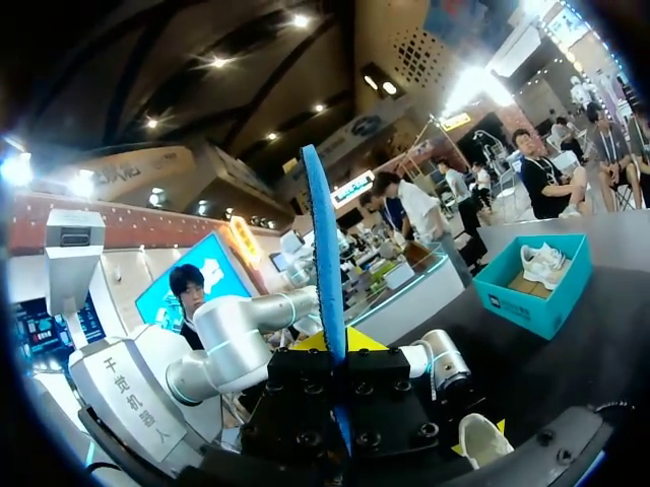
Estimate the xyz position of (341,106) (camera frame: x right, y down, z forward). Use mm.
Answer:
(67, -4456, 5556)

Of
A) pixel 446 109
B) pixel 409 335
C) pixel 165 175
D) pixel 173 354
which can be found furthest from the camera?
pixel 446 109

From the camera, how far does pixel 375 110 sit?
18.271 ft

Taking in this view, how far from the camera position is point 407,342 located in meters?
0.836

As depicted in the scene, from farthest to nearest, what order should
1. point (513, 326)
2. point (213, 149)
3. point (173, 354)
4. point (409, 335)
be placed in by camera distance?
point (213, 149)
point (409, 335)
point (513, 326)
point (173, 354)

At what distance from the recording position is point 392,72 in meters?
4.614

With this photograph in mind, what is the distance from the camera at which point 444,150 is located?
527.7cm

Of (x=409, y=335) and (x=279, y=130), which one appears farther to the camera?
(x=279, y=130)

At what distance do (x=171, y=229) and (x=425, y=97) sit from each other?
6912 millimetres

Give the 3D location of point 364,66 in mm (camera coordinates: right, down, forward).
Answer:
(703, -5265, 4429)

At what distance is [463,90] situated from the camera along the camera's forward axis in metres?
3.768

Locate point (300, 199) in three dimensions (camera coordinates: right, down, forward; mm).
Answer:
(-1321, -1682, 6947)

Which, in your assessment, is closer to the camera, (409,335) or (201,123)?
(409,335)

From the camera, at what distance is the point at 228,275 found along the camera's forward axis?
1.325 metres

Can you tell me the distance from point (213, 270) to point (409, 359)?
1.362m

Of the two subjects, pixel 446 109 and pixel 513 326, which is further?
pixel 446 109

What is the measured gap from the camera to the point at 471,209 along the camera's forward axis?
6.553ft

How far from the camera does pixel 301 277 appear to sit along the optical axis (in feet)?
4.662

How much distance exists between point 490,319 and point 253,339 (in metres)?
0.738

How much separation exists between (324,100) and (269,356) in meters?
6.481

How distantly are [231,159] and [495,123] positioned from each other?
23.122 feet

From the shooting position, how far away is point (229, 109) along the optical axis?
341.9cm

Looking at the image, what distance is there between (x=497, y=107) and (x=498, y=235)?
4.699m
